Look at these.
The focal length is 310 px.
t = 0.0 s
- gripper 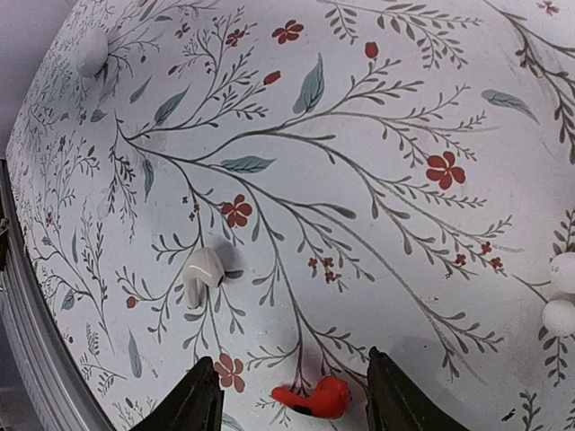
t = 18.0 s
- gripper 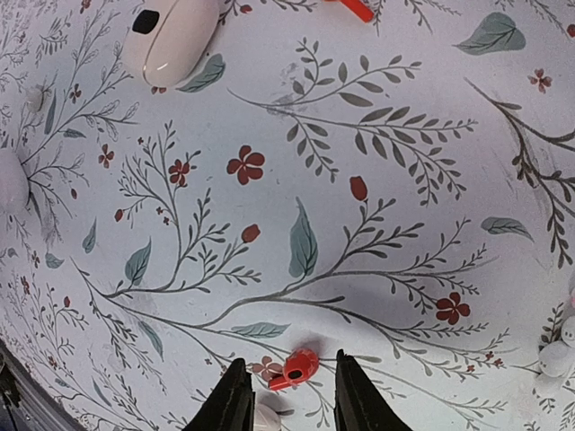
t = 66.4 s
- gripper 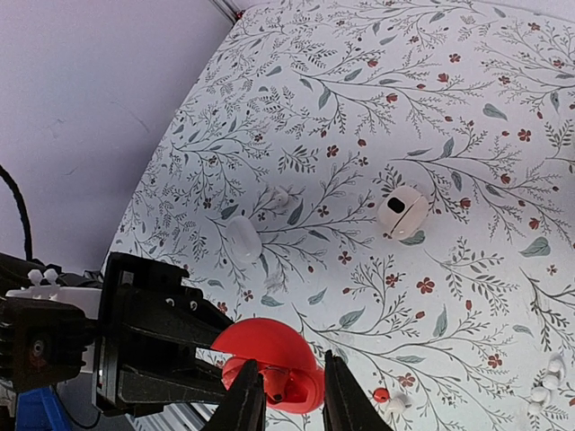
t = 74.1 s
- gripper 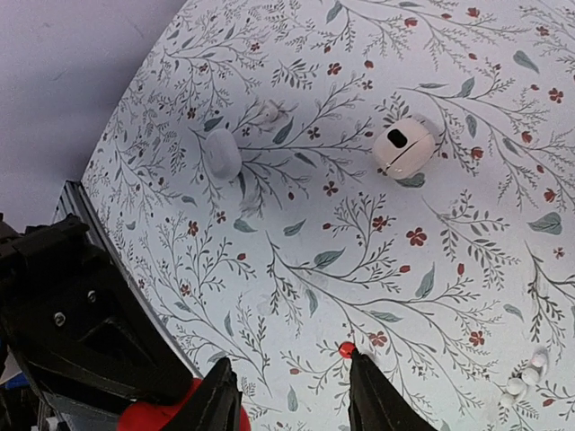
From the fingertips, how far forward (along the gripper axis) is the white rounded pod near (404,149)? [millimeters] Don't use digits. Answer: one hundred seventy-eight millimetres
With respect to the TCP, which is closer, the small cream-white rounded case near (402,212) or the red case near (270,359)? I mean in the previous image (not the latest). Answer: the red case
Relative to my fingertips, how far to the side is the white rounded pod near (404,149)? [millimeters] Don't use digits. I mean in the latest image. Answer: right: ninety-seven millimetres
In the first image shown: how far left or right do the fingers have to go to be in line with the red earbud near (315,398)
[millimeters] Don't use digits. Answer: right: eight millimetres
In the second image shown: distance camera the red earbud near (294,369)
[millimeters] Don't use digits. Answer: one hundred fourteen millimetres
